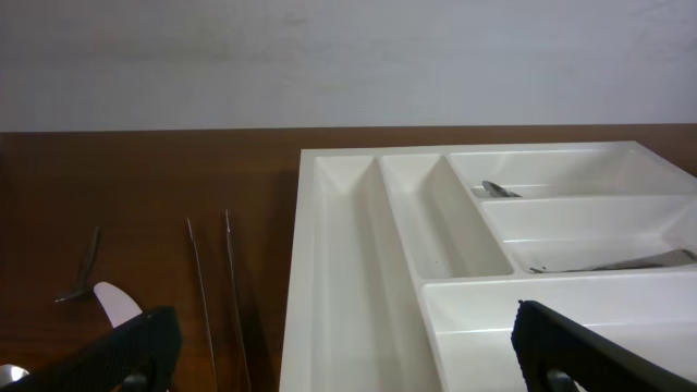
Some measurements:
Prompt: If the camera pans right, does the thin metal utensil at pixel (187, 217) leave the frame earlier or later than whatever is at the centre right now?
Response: earlier

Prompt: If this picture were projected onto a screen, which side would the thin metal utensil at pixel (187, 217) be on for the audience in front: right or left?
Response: left

